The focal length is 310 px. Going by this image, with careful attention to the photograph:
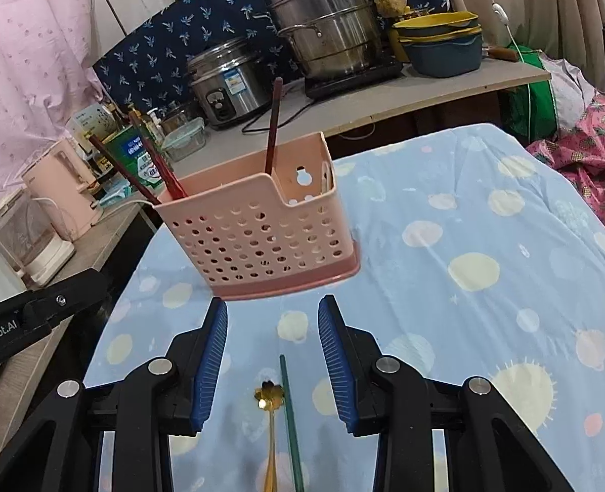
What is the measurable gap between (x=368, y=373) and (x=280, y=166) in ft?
0.904

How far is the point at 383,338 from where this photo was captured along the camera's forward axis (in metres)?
0.269

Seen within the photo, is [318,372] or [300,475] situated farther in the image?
[318,372]

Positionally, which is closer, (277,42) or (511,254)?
(511,254)

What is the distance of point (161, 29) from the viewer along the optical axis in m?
0.911

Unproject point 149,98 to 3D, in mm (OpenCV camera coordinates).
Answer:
(-653, -635, 1134)

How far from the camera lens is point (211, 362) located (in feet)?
0.302

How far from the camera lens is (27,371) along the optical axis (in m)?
0.326

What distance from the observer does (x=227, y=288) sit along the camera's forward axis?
0.366 meters

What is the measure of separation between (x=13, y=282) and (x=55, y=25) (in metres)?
1.051

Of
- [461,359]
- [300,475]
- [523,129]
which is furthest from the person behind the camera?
[523,129]

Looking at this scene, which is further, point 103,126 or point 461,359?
point 103,126

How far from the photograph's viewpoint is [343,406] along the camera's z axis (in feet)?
0.259

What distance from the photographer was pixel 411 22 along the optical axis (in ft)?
2.229

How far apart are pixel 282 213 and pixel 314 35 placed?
0.627m

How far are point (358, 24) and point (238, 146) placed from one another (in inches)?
18.22

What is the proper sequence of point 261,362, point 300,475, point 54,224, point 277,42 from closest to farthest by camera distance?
point 300,475 → point 261,362 → point 54,224 → point 277,42

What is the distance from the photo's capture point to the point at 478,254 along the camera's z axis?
0.292 m

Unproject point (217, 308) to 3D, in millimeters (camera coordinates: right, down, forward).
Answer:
(-31, 23, 113)

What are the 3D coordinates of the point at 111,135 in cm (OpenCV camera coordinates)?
(-76.6, -44.4, 104.1)

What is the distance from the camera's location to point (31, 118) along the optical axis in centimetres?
70.0

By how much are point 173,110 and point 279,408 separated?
1151 millimetres

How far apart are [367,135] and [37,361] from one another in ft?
2.663
